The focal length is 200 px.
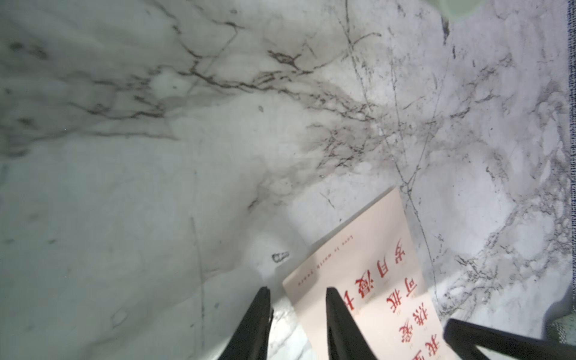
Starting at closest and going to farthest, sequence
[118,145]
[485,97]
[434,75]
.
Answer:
[118,145] < [434,75] < [485,97]

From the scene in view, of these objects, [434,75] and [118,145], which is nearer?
[118,145]

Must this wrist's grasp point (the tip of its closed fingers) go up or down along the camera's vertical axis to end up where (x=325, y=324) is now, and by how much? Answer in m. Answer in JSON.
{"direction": "down", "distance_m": 0.019}

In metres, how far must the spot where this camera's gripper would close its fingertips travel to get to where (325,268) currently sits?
0.020

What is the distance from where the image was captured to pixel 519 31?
0.187m

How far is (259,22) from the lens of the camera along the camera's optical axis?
0.283ft

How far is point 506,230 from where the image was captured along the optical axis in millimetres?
191

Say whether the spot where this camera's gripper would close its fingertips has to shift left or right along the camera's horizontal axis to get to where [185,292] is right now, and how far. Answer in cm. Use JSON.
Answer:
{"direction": "left", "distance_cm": 4.2}

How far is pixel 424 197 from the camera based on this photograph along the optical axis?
5.39 inches

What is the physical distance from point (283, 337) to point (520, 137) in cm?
27.2

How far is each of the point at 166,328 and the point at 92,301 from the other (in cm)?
2.5

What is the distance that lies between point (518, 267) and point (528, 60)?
19.4 cm

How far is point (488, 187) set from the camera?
0.568 ft

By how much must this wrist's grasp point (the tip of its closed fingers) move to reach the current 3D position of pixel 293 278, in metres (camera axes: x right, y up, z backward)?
(-0.001, 0.008, -0.001)

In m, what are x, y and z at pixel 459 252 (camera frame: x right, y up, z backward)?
(0.129, -0.051, -0.158)

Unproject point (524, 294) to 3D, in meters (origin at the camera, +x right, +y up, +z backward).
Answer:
(0.247, -0.112, -0.215)

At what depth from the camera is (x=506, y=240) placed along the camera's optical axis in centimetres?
19.2

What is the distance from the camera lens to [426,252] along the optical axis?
0.459 ft

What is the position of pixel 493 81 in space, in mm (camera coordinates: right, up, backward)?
(168, 81, -170)

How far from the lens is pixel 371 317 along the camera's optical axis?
0.390ft

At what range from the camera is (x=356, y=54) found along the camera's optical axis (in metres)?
0.109

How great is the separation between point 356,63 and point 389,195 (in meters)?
0.073

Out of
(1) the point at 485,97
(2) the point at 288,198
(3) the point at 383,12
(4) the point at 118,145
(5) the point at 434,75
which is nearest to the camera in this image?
(4) the point at 118,145

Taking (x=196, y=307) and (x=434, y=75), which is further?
(x=434, y=75)

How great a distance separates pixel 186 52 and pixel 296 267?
9.7 centimetres

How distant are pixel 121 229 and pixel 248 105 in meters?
0.064

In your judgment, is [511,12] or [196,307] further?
[511,12]
